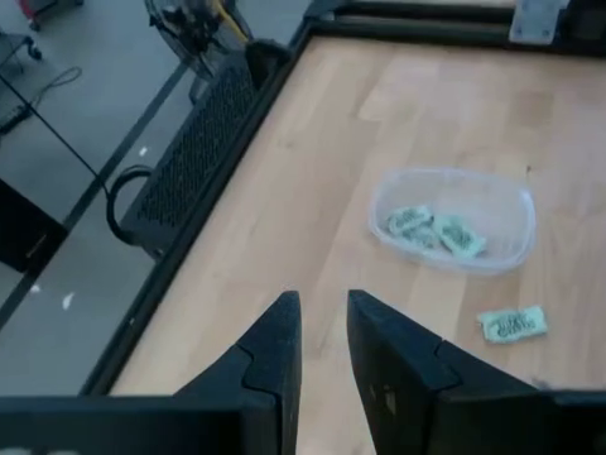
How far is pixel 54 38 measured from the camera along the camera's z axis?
245.7 cm

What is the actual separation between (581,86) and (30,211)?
167.3 cm

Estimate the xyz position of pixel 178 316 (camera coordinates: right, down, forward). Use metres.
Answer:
(-0.137, 0.098, 0.441)

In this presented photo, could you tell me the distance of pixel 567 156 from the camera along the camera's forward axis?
1.524 feet

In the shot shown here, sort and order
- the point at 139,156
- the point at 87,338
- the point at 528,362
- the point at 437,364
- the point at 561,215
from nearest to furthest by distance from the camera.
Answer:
the point at 437,364, the point at 528,362, the point at 561,215, the point at 87,338, the point at 139,156

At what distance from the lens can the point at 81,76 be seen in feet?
7.218

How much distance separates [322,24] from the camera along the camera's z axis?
63.5 centimetres

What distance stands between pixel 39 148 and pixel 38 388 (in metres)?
1.200

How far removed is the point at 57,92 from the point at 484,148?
93.07 inches

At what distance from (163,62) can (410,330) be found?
2.356m

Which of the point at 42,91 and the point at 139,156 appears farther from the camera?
the point at 42,91

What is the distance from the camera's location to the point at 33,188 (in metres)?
1.802

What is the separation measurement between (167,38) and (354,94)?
4.838ft

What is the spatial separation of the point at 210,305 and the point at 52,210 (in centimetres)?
161.8

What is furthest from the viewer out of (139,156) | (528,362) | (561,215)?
(139,156)

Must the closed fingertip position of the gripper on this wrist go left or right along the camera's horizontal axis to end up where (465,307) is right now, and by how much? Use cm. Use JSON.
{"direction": "right", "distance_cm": 15.0}

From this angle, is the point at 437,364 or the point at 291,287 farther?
the point at 291,287

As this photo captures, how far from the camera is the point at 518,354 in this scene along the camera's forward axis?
0.369 m

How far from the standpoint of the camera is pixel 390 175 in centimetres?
48.7

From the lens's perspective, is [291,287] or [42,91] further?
[42,91]

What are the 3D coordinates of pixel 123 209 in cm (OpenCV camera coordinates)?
(-63.0, -6.3, 139.5)

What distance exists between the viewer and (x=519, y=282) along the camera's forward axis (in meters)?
0.401

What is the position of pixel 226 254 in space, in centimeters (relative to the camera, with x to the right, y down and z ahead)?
(-9.0, 3.2, 47.2)

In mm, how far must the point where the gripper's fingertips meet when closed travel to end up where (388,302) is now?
318

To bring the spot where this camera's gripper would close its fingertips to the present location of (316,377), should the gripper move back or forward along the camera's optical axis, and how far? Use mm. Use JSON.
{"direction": "forward", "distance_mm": 276}

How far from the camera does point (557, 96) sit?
50.9 centimetres

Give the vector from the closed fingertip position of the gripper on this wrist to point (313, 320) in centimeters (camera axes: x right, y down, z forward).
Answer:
(0.6, 7.4, 30.5)
